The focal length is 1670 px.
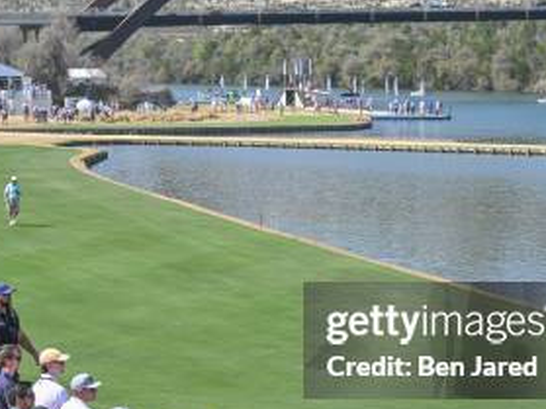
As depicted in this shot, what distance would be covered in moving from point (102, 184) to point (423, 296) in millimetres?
25808

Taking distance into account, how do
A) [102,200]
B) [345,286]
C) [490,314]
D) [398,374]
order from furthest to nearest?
[102,200]
[345,286]
[490,314]
[398,374]

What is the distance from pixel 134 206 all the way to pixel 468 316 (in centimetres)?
2366

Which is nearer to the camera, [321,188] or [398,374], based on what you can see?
[398,374]

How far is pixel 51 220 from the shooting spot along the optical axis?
46.0 metres

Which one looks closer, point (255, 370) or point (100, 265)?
point (255, 370)

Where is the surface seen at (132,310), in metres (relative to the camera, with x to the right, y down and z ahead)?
(-2.65, 1.99, 31.27)

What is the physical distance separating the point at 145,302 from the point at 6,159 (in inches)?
1471

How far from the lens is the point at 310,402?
939 inches

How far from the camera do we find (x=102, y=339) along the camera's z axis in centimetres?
2794

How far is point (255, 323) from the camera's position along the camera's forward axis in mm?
30389

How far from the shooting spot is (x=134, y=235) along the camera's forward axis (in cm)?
4282

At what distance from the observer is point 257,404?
76.5 ft

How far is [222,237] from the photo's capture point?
4330 cm

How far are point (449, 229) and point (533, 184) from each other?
22.3 metres

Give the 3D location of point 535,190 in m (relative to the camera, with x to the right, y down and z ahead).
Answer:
(11.91, -0.62, 76.45)

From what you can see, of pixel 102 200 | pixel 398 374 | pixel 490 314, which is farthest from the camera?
pixel 102 200

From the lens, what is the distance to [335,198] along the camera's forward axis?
2714 inches

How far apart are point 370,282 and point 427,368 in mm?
10755

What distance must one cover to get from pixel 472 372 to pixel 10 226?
21.5 m

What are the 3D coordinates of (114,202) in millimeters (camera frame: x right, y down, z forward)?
(-4924, -60, 51640)

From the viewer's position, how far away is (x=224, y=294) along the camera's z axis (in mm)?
33768

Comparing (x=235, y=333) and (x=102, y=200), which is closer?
(x=235, y=333)
